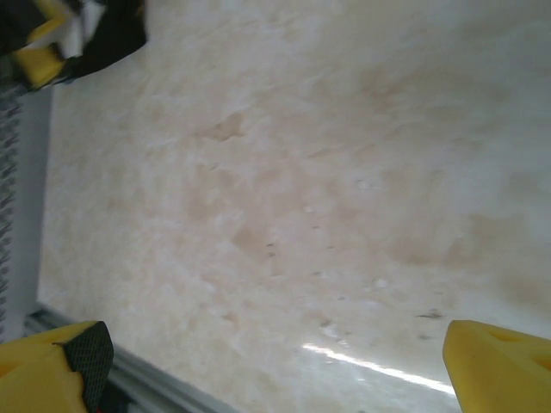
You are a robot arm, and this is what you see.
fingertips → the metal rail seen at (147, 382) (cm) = 39.9
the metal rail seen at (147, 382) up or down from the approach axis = down
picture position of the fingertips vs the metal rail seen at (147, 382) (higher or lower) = higher
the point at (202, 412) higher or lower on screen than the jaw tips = lower
